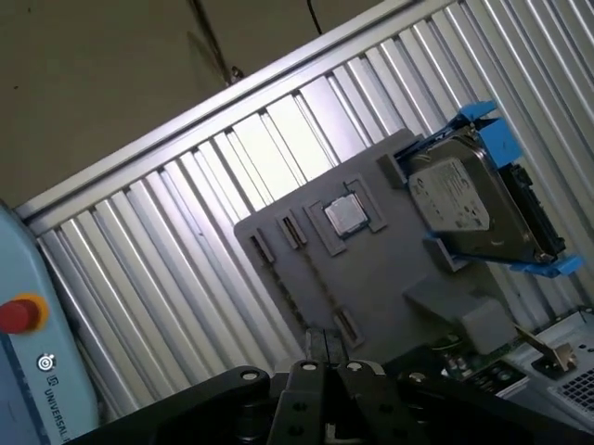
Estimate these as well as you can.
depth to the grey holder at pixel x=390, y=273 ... 369 mm.
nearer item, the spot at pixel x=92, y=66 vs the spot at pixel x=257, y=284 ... The spot at pixel x=257, y=284.
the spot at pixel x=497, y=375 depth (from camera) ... 346 mm.
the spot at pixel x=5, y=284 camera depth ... 335 mm.
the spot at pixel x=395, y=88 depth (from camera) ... 375 mm.
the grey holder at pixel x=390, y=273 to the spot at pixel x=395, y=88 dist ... 190 mm.
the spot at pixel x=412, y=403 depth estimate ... 102 mm.
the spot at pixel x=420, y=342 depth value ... 370 mm.
